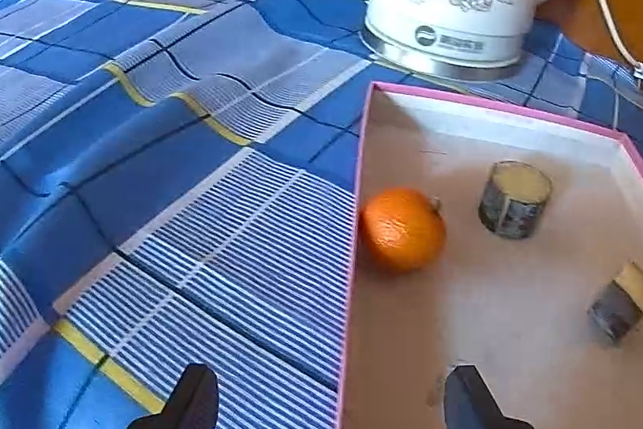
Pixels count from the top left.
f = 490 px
**Tell me if the plastic-wrapped orange @ <405, 231> would slide into a 2 centimeters opening without touching the sides.**
no

**Please report the distance between the lens and the plastic-wrapped orange @ <405, 231>. (Unit: cm) Answer in a sentence.**
It's 20.2 centimeters away.

